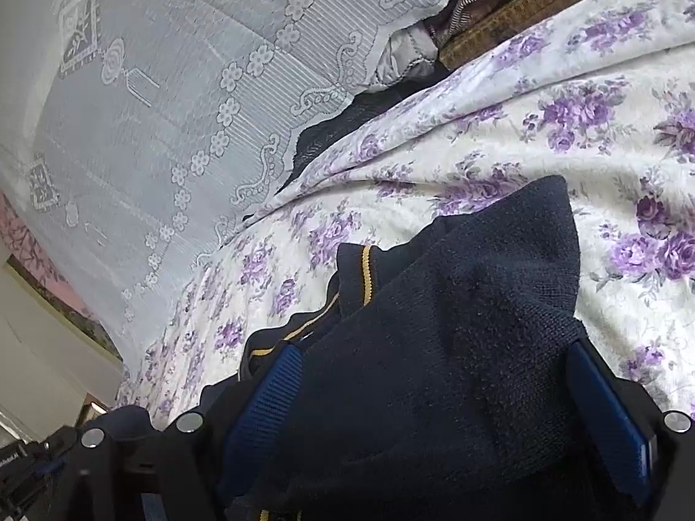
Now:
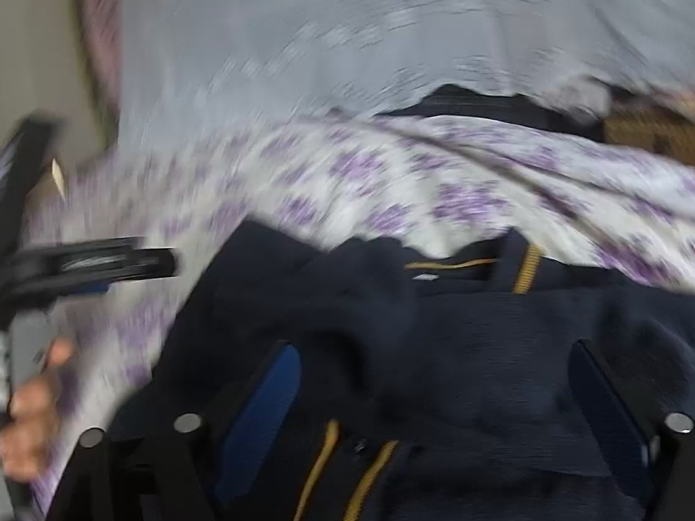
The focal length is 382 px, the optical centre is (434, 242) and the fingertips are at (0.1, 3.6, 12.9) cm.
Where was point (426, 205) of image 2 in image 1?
[306, 262]
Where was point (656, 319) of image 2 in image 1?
[490, 253]
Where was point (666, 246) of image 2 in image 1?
[503, 145]
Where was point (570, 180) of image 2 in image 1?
[396, 151]
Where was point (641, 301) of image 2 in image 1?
[469, 241]
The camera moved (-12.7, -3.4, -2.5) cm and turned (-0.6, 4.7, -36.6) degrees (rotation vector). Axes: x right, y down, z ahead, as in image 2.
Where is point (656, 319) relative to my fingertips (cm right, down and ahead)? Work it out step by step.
In image 1: (490, 253)
Lens distortion: too large to triangulate
Estimated depth ≈ 19.6 cm
Right of the camera ≈ 13.1 cm
Down from the camera ≈ 4.6 cm
From the fingertips = (right, down, depth) - fingertips = (13.1, 4.6, 19.6) - (0.1, 3.6, 12.9) = (13.0, 1.0, 6.7) cm
Between the fingers? no
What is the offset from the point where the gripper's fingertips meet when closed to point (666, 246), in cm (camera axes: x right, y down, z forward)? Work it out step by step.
In image 1: (503, 145)
Lens distortion: too large to triangulate
Estimated depth ≈ 25.4 cm
Right of the camera ≈ 17.8 cm
Down from the camera ≈ 0.3 cm
From the fingertips = (right, down, depth) - fingertips = (17.8, 0.3, 25.4) - (0.1, 3.6, 12.9) = (17.7, -3.3, 12.5) cm
Between the fingers? no
